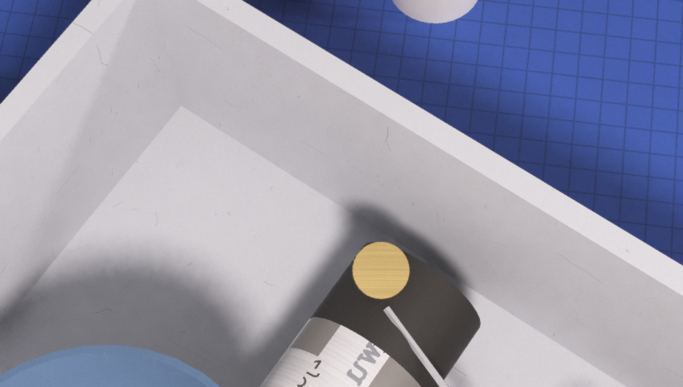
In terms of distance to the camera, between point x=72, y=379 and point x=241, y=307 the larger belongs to point x=241, y=307.
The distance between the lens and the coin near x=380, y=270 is 23 inches.
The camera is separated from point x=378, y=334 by 22 inches.
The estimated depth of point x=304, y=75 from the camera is 22 inches.
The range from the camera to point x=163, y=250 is 26 inches.
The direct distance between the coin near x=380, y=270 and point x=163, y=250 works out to 5 inches.
